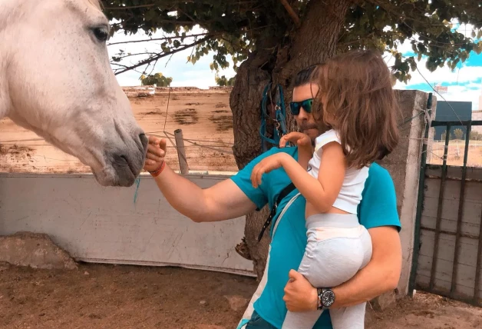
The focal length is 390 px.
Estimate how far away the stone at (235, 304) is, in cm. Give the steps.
Edges: (226, 300), (248, 300)
Actual size ≈ 22.8 cm
Apparent size = 248 − 226 = 22 px
Distance from the camera = focal length × actual size / apparent size = 390 × 22.8 / 22 = 404.2 cm
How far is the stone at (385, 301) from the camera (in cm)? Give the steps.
Edges: (370, 305), (396, 294)
Actual size ≈ 28.1 cm
Apparent size = √((396 − 370)² + (305 − 294)²) = 28 px
Distance from the camera = focal length × actual size / apparent size = 390 × 28.1 / 28 = 391.4 cm
